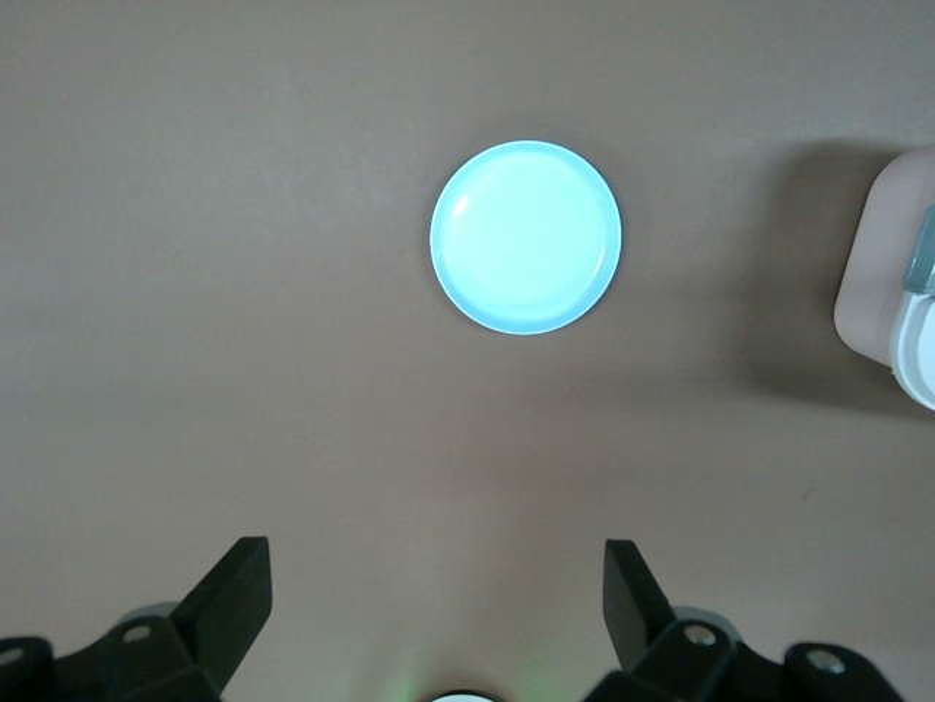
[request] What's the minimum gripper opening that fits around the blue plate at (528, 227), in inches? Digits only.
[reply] 7.3
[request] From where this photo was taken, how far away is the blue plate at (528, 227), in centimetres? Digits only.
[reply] 56.1
